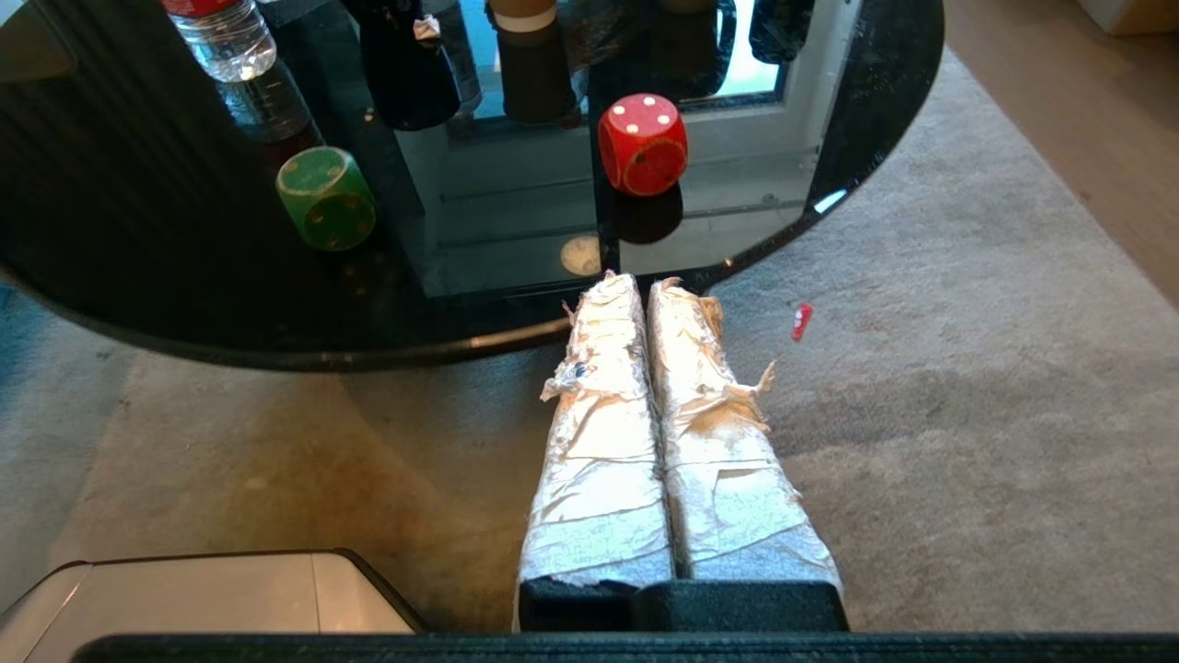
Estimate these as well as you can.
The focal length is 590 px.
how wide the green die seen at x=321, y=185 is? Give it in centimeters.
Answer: Around 5.0 centimeters across.
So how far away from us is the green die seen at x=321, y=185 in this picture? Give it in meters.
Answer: 0.354 meters, roughly.
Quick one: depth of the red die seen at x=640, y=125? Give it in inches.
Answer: The red die seen at x=640, y=125 sits about 14.2 inches away.
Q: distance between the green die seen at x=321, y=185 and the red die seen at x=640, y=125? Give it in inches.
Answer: Around 7.8 inches.
